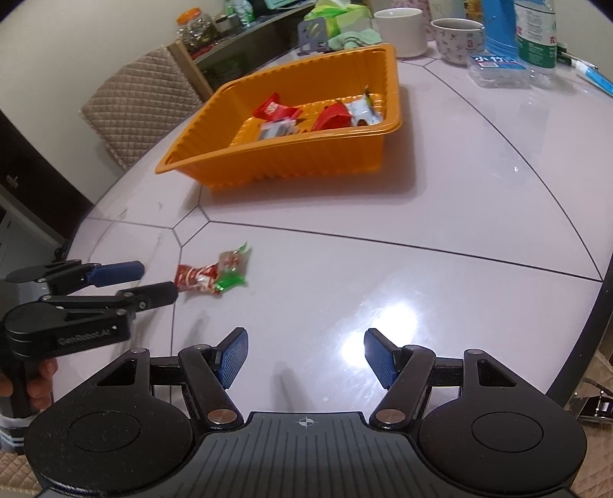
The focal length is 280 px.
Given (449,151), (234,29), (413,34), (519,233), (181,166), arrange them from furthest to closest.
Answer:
(234,29) → (413,34) → (181,166) → (449,151) → (519,233)

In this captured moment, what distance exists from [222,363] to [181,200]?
0.327 m

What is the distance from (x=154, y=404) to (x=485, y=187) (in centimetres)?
27.1

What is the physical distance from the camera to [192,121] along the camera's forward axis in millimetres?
338

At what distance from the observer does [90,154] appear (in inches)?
40.15

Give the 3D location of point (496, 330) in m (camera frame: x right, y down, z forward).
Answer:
(0.128, 0.044, 0.158)

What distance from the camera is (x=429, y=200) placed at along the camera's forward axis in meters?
0.226

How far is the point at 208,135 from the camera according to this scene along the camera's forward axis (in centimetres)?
35.3

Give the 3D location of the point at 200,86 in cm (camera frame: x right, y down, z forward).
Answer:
(-39.6, -67.2, 87.6)

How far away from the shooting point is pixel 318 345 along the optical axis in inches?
7.88

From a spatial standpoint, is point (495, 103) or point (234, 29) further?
point (234, 29)

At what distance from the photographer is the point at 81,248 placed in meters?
0.445

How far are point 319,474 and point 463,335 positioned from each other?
0.533 ft

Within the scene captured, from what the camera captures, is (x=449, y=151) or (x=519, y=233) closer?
(x=519, y=233)

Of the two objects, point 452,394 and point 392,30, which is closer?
point 452,394

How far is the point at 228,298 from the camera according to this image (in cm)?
24.9

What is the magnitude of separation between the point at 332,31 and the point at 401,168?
46.2 centimetres

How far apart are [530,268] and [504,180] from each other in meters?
0.091

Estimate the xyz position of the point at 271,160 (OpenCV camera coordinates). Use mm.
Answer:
(-34, -101, 266)

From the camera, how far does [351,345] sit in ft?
0.630

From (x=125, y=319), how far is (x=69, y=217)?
3165 millimetres

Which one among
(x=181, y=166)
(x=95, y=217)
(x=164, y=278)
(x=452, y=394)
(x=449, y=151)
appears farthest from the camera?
(x=95, y=217)

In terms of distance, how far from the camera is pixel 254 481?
3.9 centimetres
